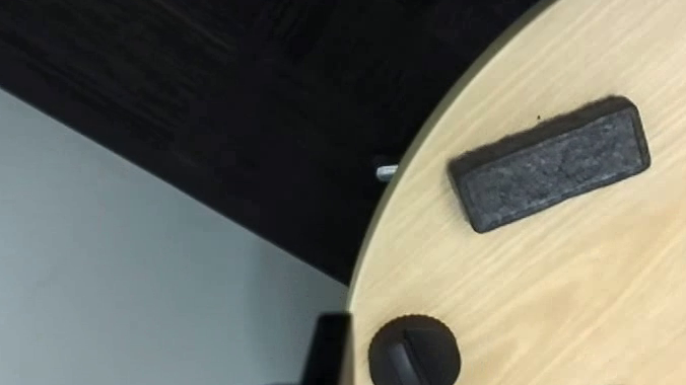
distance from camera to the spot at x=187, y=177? 1.27 m
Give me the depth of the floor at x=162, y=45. 1.24 m
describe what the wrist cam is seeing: A light wood-grain table with a curved edge fills the right side, with a dark grey rectangular block and a round black object with a ridged rim on it. Beyond the table edge there's a very dark area, and a plain grey-blue surface at lower left. A blurry dark shape pokes in at the bottom edge.
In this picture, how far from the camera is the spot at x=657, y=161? 0.50 m
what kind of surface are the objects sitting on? Light wood-grain tabletop with a curved edge
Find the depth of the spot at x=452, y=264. 0.53 m
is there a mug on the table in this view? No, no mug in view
